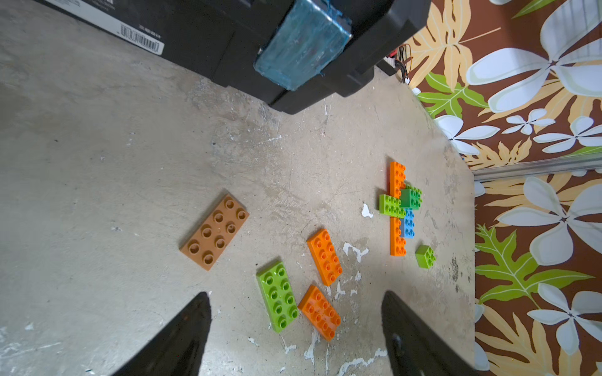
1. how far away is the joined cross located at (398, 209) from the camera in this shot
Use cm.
about 37.4 cm
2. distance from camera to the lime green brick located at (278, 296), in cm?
about 23.1 cm
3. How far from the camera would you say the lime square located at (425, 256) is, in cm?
about 42.3 cm
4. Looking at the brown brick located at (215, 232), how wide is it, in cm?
about 3.3 cm
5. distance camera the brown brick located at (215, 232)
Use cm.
about 20.1 cm
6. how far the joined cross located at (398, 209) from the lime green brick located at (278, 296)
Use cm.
about 25.8 cm
